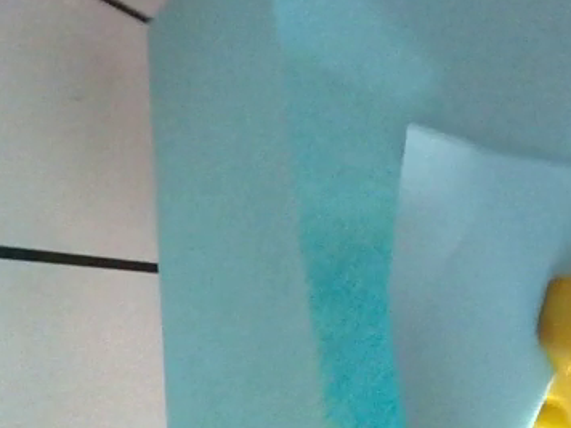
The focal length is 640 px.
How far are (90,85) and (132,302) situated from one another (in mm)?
80

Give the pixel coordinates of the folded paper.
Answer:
(295,246)

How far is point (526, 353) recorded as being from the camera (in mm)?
117

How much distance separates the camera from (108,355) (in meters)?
0.224

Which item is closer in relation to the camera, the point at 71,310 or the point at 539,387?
the point at 539,387

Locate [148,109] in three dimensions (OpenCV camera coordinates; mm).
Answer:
(-54, -41, 257)

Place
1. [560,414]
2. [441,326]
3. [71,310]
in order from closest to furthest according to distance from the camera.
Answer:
[441,326]
[560,414]
[71,310]

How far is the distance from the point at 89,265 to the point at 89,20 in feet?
0.295

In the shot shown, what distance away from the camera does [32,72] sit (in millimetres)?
217

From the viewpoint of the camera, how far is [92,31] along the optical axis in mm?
240

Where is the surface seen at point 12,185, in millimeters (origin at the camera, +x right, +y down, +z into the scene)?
(-84, -9, 204)

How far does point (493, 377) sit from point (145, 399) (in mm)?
157

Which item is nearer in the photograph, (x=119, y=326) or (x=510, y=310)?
(x=510, y=310)

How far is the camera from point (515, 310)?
11.7cm

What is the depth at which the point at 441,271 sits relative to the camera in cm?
10.9

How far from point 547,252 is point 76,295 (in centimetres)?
15.5

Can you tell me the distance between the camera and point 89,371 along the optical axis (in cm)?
21.7

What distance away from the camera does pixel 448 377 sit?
10.5cm
